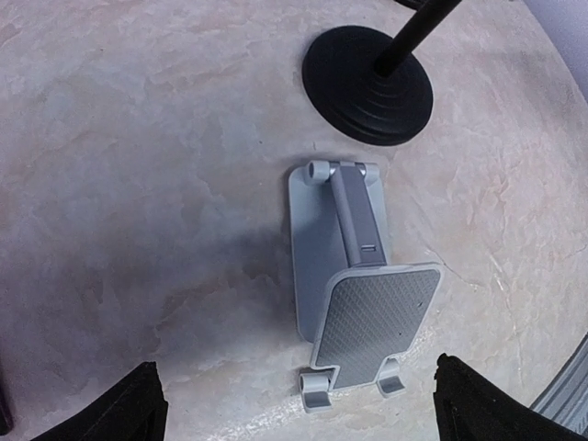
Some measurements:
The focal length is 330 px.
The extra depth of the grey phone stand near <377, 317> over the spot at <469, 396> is 8.0 centimeters.
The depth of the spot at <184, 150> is 19.8 centimeters.
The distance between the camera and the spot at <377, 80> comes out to 22.1 centimeters.
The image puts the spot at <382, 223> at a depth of 21.7 centimeters.
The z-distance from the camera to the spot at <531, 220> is 26.4 centimeters.
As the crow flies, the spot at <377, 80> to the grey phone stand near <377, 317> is 16.8 centimeters.
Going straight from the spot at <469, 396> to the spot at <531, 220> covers 27.0 centimeters.
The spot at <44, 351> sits 14.9 centimeters from the camera.
